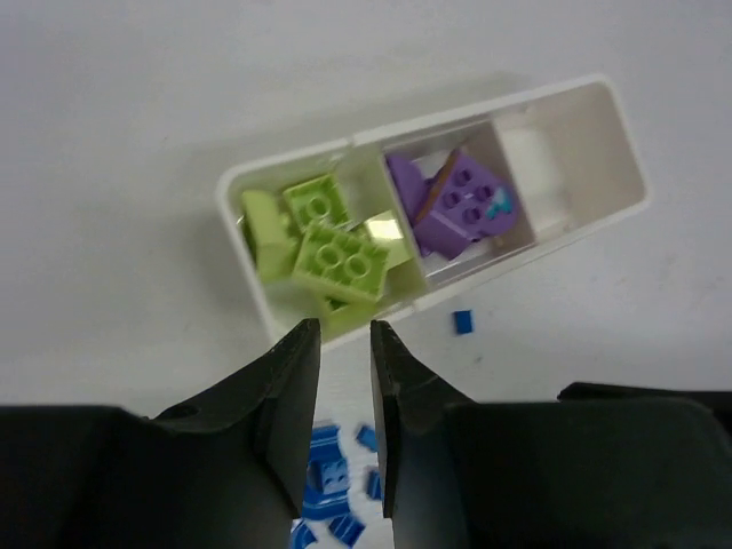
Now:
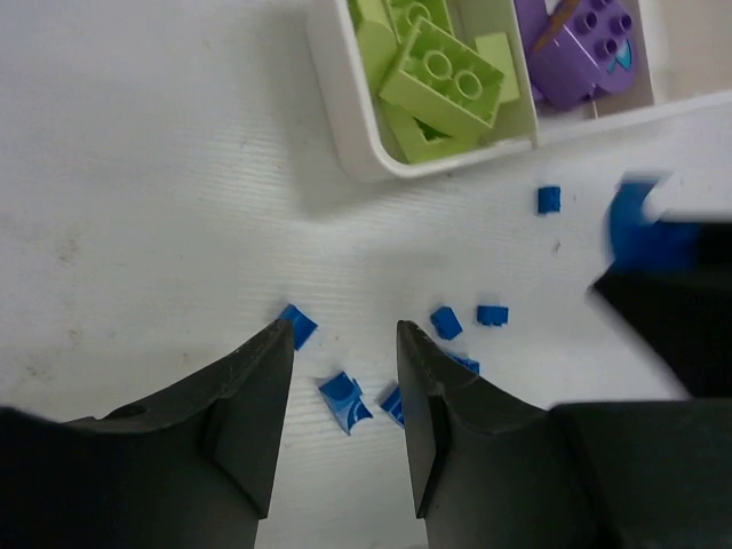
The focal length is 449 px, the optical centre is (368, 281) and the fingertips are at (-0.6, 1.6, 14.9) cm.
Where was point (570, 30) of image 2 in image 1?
[437, 210]
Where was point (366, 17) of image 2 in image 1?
[260, 243]
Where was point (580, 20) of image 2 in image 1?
[446, 197]
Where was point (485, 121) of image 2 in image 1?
[373, 295]
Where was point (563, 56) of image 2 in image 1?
[439, 225]
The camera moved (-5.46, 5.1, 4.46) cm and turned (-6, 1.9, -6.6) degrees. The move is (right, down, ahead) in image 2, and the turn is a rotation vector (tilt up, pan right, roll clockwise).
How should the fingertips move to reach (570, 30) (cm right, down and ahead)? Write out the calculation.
Match in image 1: (437, 210)
Lens distortion: small
Without the rotation = (437, 210) rotated by (6, -1.9, 6.6) degrees = (434, 169)
Disparity in y = 169 - 30 = 139 px
Pixels from centre = 169 - 281 = -112 px
Depth = (focal length * move down - pixels from centre * move ahead) / disparity = (449 * 5.1 - (-112) * 4.46) / 139 = (2289.9 - (-499.52)) / 139 = 2789.42 / 139 = 20.1 cm
Right of the camera ~ 9.1 cm
Down from the camera ~ -11.4 cm
Offset = (right, down, depth) - fingertips = (9.1, -11.4, 20.1) - (-0.6, 1.6, 14.9) = (9.7, -13.0, 5.2) cm
If I closed now, would that point be between the fingertips? no
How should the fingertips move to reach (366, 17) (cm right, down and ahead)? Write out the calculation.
Match in image 1: (260, 243)
Lens distortion: small
Without the rotation = (260, 243) rotated by (6, -1.9, 6.6) degrees = (250, 181)
Disparity in y = 181 - 17 = 164 px
Pixels from centre = 181 - 281 = -100 px
Depth = (focal length * move down - pixels from centre * move ahead) / disparity = (449 * 5.1 - (-100) * 4.46) / 164 = (2289.9 - (-446)) / 164 = 2735.9 / 164 = 16.7 cm
Right of the camera = (x - centre x) * depth / focal length = (366 - 368) * 16.7 / 449 = -0.1 cm
Down from the camera = (y - centre y) * depth / focal length = (17 - 281) * 16.7 / 449 = -9.8 cm
Offset = (right, down, depth) - fingertips = (-0.1, -9.8, 16.7) - (-0.6, 1.6, 14.9) = (0.5, -11.4, 1.8) cm
If I closed now, would that point be between the fingertips? no
